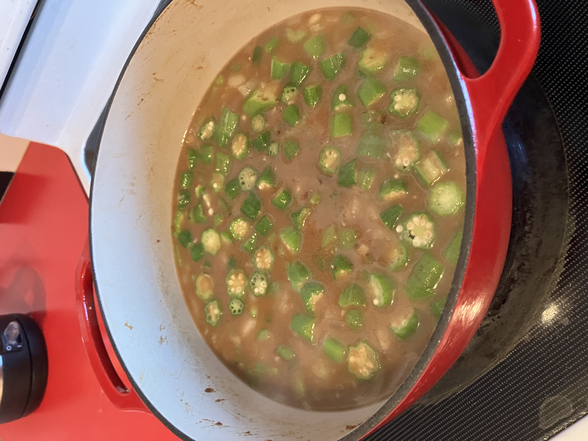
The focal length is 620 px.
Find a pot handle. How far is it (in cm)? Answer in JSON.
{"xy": [97, 343], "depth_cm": 42.3}
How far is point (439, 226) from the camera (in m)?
0.34
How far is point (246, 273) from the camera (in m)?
0.42
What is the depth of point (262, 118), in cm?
41.5
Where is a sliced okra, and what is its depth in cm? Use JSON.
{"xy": [226, 126], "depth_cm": 43.5}
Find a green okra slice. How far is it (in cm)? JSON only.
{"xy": [418, 230], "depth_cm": 34.4}
